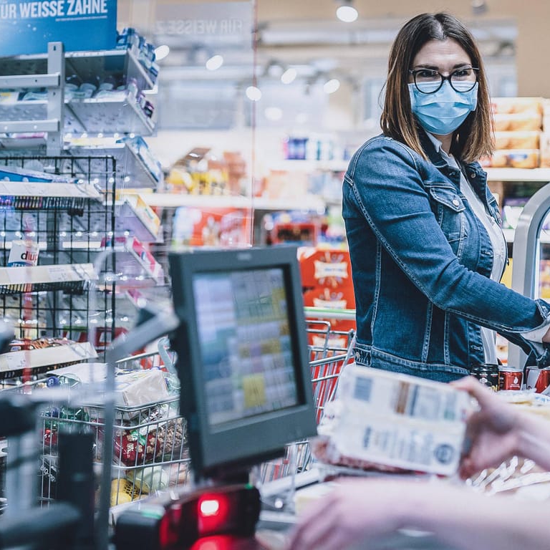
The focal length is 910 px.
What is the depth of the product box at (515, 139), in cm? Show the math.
Edge pixels: (494, 140), (539, 140)
True size ≈ 27.7 cm
Size in pixels = 539 − 494 = 45 px
Distance from the camera = focal length × true size ÷ size in pixels = 910 × 27.7 ÷ 45 = 560.2 cm
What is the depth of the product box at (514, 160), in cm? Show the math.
Edge pixels: (489, 159), (539, 159)
True size ≈ 30.6 cm
Size in pixels = 539 − 489 = 50 px
Distance from the camera = focal length × true size ÷ size in pixels = 910 × 30.6 ÷ 50 = 556.9 cm
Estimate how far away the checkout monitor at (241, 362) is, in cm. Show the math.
Edge pixels: (227, 248), (251, 467)
True size ≈ 31.6 cm
Size in pixels = √((251 − 227)² + (467 − 248)²) = 220 px
Distance from the camera = focal length × true size ÷ size in pixels = 910 × 31.6 ÷ 220 = 130.7 cm
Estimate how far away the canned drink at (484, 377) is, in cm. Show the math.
Edge pixels: (494, 363), (494, 390)
True size ≈ 6.4 cm
Size in pixels = 390 − 363 = 27 px
Distance from the camera = focal length × true size ÷ size in pixels = 910 × 6.4 ÷ 27 = 215.7 cm
